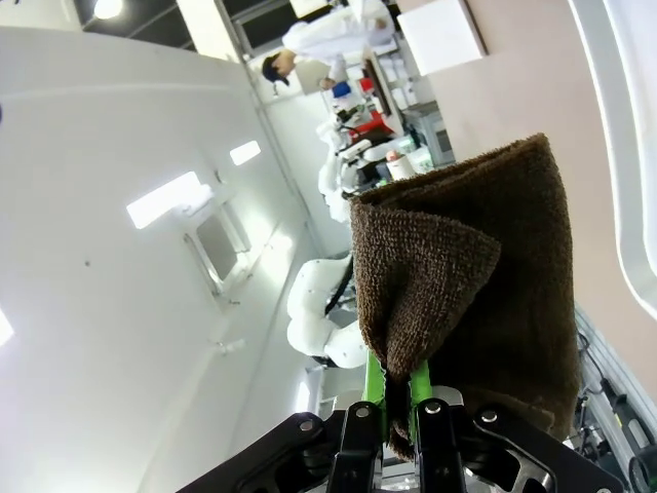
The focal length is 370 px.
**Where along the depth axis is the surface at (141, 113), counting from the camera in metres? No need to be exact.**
around 2.4 meters

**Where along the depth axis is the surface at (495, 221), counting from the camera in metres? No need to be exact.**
around 0.1 meters

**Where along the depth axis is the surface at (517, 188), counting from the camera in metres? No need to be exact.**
around 0.1 meters

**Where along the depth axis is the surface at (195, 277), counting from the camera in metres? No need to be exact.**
around 2.5 meters

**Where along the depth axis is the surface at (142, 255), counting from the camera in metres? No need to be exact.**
around 2.1 meters

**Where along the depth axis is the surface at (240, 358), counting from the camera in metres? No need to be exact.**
around 2.7 meters

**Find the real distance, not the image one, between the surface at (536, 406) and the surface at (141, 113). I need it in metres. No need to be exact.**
around 3.0 meters

